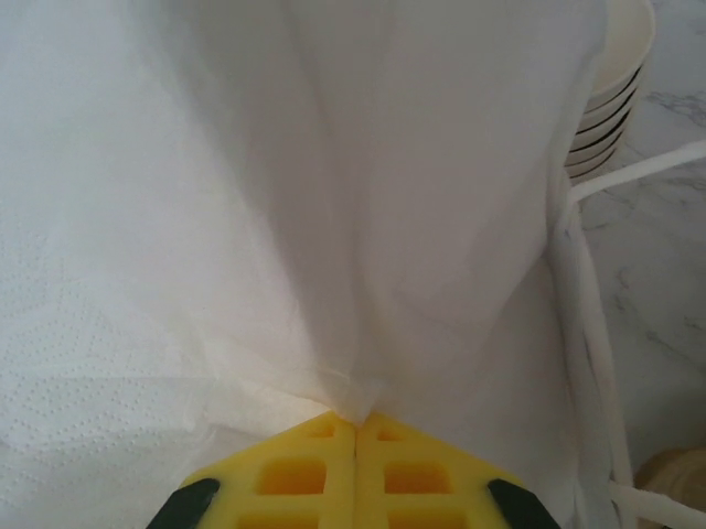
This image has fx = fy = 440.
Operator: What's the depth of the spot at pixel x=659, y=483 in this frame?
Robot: roughly 243 mm
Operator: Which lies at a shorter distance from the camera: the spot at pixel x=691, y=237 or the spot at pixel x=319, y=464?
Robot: the spot at pixel x=319, y=464
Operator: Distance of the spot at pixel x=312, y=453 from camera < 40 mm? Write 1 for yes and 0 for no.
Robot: 0
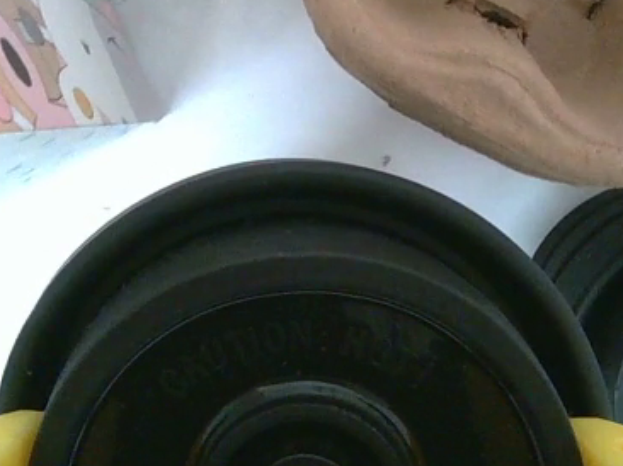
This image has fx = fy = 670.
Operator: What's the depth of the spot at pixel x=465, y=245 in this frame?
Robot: roughly 90 mm
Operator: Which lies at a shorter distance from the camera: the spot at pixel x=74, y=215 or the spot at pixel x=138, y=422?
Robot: the spot at pixel x=138, y=422
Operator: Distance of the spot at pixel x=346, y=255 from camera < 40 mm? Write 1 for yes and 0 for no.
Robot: 0
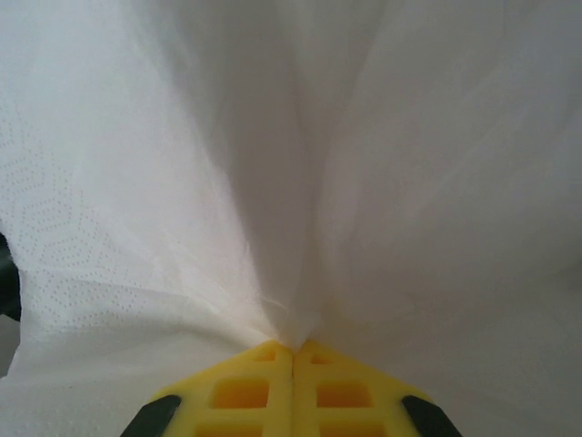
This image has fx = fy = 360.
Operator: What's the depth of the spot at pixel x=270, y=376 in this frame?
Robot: roughly 71 mm
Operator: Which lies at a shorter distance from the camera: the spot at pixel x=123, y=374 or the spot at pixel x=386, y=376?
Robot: the spot at pixel x=386, y=376
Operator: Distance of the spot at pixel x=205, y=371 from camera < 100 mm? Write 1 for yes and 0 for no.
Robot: 1
